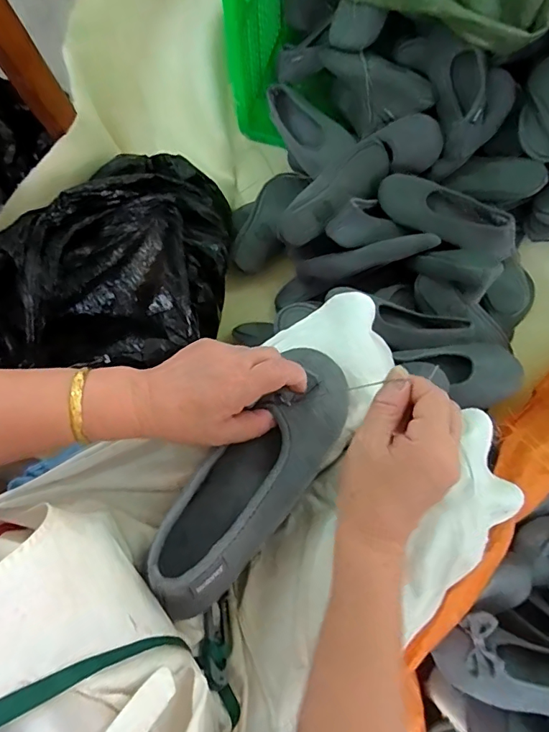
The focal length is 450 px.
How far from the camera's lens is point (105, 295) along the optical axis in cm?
70.5

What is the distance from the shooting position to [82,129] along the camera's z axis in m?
0.741

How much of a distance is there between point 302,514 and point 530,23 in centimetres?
80.9

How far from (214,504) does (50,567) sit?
0.152 m

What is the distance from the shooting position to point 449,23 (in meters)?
0.734

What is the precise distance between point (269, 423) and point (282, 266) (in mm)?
571

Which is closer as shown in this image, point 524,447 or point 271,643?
point 271,643

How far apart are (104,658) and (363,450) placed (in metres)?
0.192

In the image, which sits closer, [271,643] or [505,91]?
[271,643]

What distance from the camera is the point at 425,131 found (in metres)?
0.773

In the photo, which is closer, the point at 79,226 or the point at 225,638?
the point at 225,638

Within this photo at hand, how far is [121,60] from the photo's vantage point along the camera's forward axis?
945 mm

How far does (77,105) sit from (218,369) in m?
0.648

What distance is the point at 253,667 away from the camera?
1.206 feet

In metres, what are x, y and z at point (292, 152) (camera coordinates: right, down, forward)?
(0.035, -0.420, 0.891)

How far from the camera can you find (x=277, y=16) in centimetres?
89.9

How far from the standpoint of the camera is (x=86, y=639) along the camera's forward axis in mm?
239

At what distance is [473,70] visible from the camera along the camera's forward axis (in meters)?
0.755

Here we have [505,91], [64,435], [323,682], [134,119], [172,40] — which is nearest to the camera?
[323,682]

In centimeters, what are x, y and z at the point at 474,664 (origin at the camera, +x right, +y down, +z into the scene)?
(24.0, 35.8, 54.3)

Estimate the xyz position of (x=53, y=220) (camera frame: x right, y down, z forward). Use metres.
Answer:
(-0.308, -0.203, 0.630)

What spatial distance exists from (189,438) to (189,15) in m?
1.127

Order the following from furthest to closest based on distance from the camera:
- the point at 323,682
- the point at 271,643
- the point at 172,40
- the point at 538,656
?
the point at 172,40 > the point at 538,656 > the point at 271,643 > the point at 323,682
